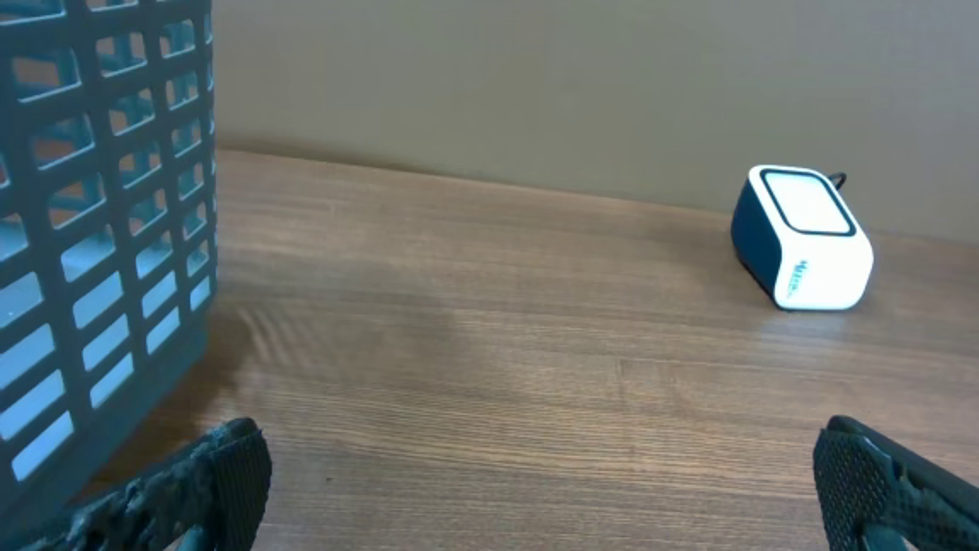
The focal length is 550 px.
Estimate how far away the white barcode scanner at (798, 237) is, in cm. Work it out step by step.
Physical span ≈ 11.7 cm
Endpoints: (731, 235), (867, 241)
Apparent span = √((867 − 731)² + (241 − 235)²) = 136 px
Depth = focal length × physical span / apparent span = 550 × 11.7 / 136 = 47.3 cm
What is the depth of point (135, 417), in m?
0.278
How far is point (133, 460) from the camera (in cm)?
26.9
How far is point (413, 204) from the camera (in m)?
0.549
